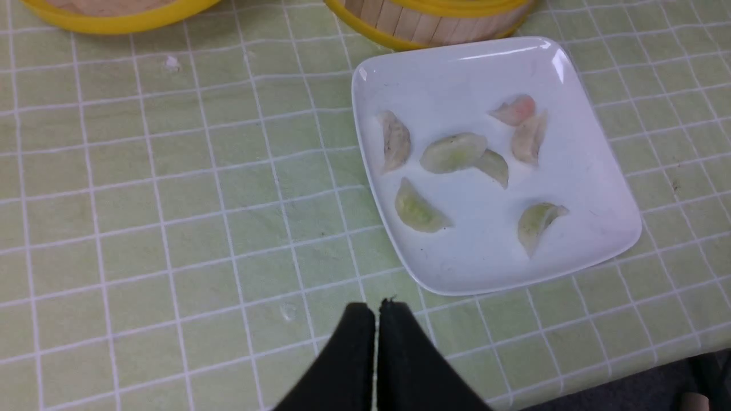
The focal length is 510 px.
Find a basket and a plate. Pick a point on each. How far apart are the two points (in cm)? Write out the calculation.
Basket: at (407, 24), depth ≈ 47.9 cm
Plate: at (442, 84), depth ≈ 49.8 cm
Difference across the image ≈ 6.2 cm
Depth difference = 49.8 - 47.9 = 1.9 cm
Straight-line distance = sqrt(difference across the image^2 + depth difference^2) = sqrt(6.2^2 + 1.9^2) = 6.5 cm
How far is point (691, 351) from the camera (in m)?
0.46
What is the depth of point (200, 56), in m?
0.47
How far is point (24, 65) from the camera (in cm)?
43.6
